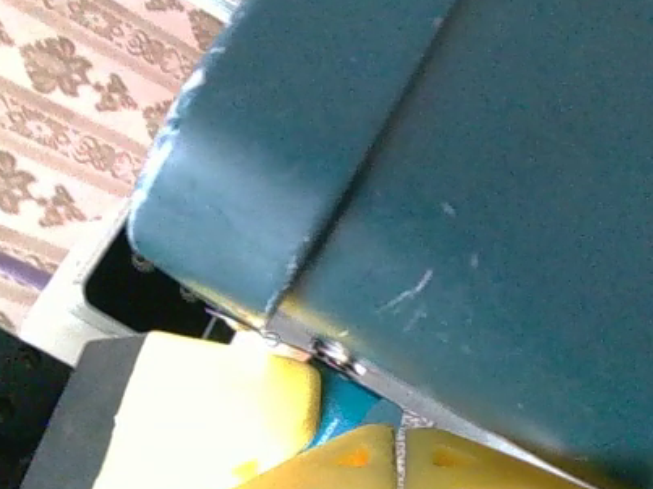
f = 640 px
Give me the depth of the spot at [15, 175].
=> roughly 68.6cm
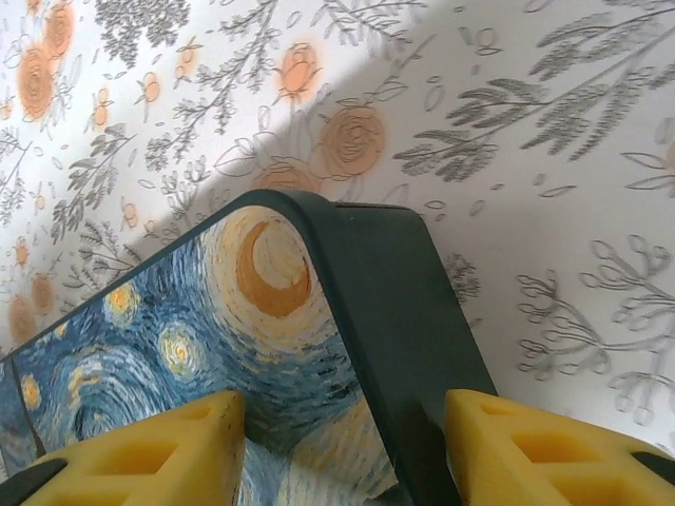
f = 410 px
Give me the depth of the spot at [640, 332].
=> roughly 11.6cm
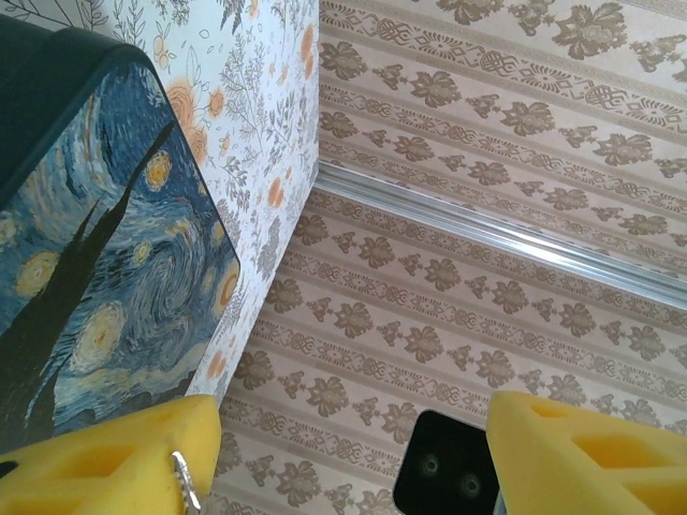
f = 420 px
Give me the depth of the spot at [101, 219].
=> roughly 11.1cm
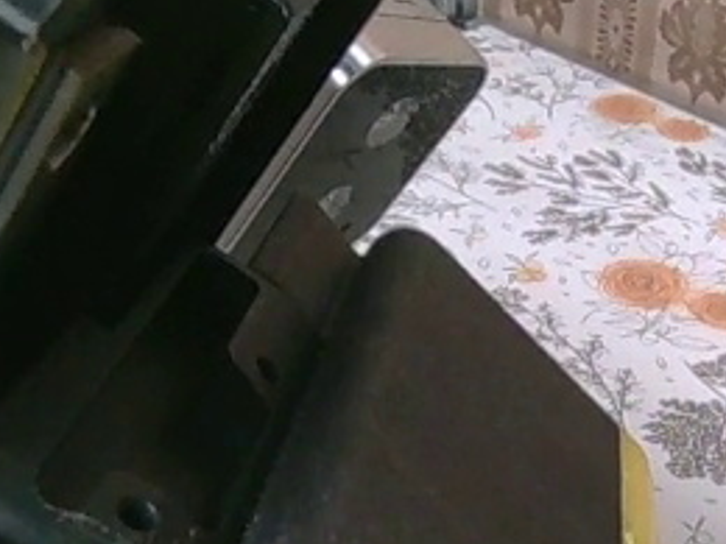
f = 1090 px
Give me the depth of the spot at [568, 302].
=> roughly 49.0cm
